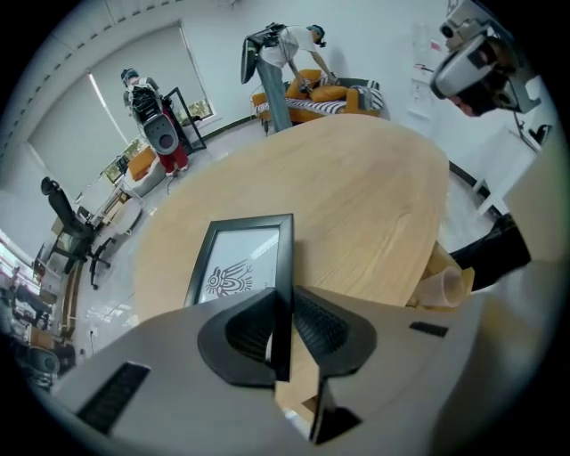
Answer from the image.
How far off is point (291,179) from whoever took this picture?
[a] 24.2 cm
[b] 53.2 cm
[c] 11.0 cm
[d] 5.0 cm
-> a
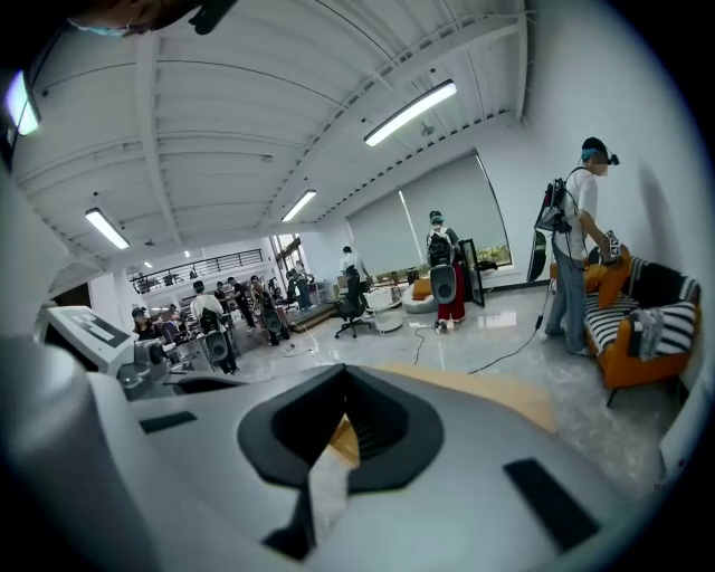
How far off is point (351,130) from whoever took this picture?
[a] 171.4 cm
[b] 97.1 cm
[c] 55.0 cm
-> a
